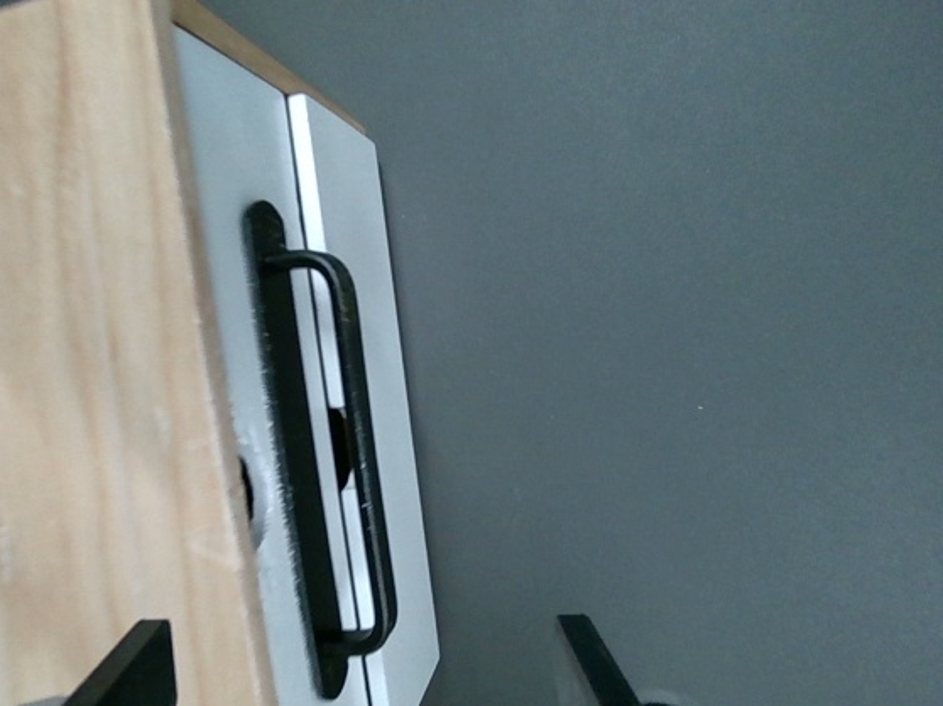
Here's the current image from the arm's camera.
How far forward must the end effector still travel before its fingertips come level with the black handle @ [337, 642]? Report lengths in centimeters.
11.1 centimeters
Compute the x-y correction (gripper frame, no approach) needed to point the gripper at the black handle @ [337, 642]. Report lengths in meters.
Left by 0.020 meters, down by 0.046 meters
